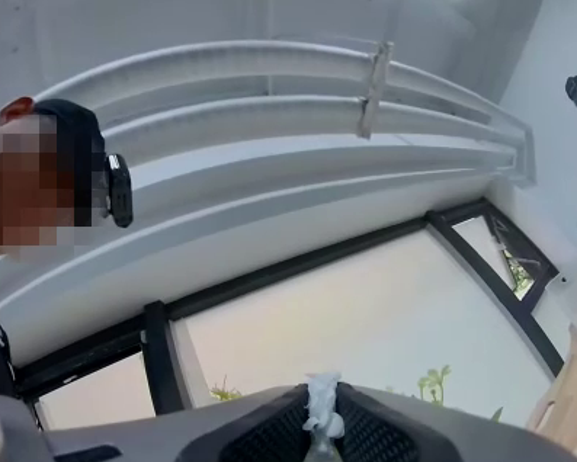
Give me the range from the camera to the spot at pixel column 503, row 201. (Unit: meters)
It's roughly 1.355m from the lens.
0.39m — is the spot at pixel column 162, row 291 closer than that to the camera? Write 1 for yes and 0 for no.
0
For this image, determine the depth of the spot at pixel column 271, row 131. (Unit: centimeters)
It's about 80.8cm away.
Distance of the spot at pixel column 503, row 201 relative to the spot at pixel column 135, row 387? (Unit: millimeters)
Looks like 2631mm.
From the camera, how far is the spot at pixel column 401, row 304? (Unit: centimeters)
Its depth is about 92.3cm.
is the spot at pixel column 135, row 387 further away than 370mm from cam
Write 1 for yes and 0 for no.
1
